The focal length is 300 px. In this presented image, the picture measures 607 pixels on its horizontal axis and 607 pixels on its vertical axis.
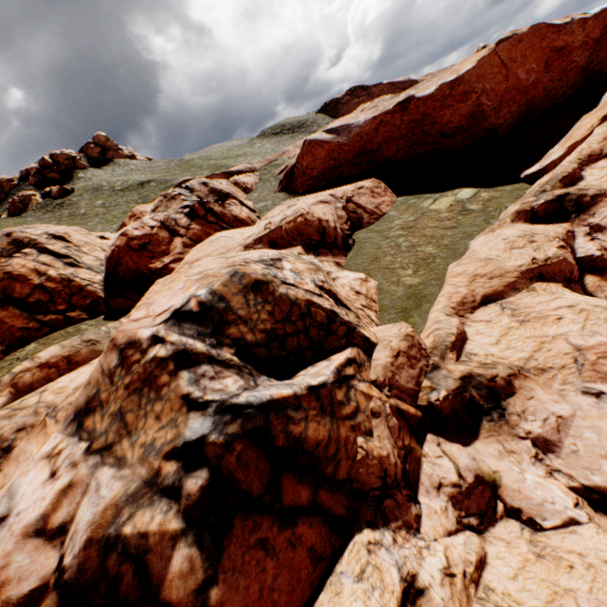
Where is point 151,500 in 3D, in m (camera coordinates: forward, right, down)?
(6.11, -3.06, 3.96)

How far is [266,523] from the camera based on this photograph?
21.0 feet

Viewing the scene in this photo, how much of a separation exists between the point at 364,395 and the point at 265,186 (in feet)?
132

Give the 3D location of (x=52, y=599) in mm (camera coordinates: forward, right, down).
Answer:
(5141, -4249, 5020)

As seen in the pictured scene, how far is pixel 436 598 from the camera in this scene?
21.1 ft

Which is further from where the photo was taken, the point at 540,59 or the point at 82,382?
the point at 540,59

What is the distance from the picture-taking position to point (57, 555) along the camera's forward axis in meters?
5.79

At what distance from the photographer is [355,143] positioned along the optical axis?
33.2 meters

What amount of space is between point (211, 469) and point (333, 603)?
349cm

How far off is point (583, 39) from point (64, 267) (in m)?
52.9

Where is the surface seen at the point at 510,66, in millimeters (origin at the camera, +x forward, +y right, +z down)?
(28688, 19588, -22367)

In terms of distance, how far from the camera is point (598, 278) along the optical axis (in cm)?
1402

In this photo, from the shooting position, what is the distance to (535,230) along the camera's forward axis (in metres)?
15.3

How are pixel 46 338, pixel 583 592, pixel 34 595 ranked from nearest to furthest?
pixel 34 595 < pixel 583 592 < pixel 46 338

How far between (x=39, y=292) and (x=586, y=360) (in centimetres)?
3148

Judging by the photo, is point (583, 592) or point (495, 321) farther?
point (495, 321)

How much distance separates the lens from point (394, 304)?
1644 cm

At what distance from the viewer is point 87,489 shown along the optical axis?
648 centimetres

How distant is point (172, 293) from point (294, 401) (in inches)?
238

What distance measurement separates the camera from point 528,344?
10.4 m

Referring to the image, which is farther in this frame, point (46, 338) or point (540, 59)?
point (540, 59)

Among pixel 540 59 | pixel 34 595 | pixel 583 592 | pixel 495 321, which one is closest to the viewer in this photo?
pixel 34 595

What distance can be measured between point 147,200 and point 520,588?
5856 centimetres
